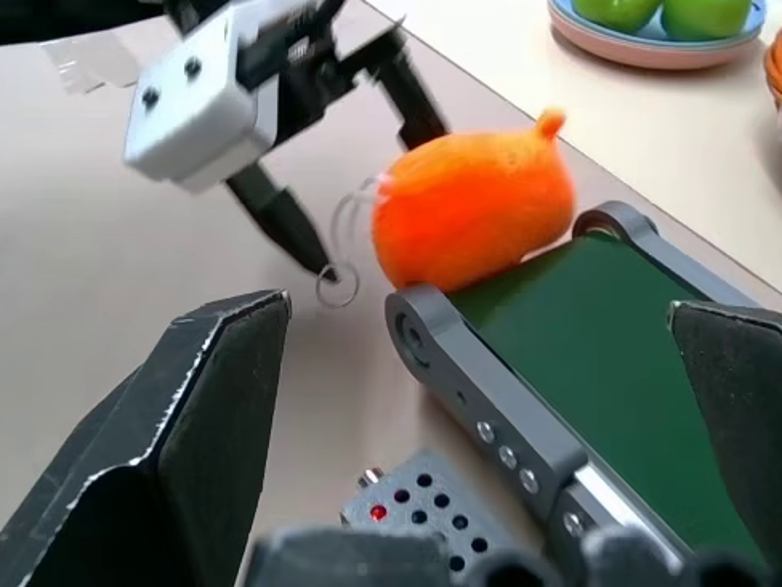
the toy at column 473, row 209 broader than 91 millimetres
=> No
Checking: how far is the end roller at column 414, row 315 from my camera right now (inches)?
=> Looks like 9.2 inches.
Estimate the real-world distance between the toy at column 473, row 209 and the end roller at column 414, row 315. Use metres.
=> About 0.047 metres, straight-line.
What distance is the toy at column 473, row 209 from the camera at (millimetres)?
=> It's roughly 244 millimetres from the lens.
